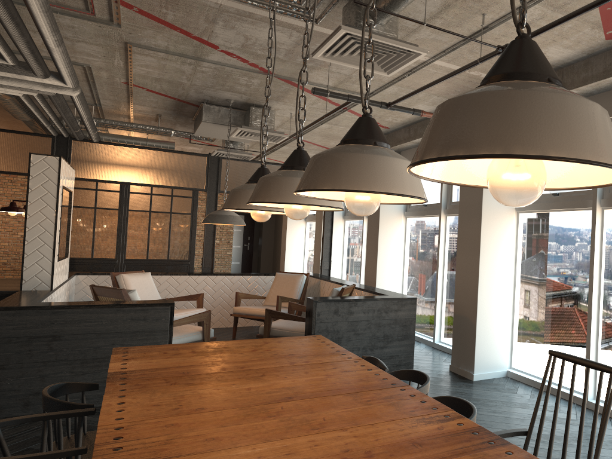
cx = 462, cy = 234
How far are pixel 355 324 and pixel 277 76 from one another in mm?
2696

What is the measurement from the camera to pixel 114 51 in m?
4.65

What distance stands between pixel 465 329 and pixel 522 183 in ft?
15.9

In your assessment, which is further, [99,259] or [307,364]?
[99,259]

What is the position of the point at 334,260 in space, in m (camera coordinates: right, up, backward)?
(-2.63, -0.54, -10.17)

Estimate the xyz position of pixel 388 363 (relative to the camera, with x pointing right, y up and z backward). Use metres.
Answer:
(-0.82, -1.40, -5.40)

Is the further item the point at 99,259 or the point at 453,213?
the point at 99,259

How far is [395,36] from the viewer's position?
3368 mm

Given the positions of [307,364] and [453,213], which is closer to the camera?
[307,364]

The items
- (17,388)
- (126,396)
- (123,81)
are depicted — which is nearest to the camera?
(126,396)

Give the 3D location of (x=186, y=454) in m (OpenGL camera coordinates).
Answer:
(-0.81, -0.64, -1.45)

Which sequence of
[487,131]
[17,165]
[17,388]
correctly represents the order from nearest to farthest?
[487,131]
[17,388]
[17,165]

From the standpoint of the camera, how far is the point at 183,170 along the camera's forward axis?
7.98 metres

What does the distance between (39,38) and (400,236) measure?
188 inches

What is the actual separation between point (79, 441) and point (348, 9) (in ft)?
9.26

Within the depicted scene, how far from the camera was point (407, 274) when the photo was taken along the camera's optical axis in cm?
786

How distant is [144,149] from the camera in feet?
25.2

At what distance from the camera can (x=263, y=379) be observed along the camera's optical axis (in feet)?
7.38

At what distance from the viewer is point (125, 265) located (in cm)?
842

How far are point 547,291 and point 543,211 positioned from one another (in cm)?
85

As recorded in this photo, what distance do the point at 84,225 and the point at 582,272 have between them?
26.5 feet

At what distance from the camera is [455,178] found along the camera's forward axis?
958mm

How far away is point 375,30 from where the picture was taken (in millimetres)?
3289
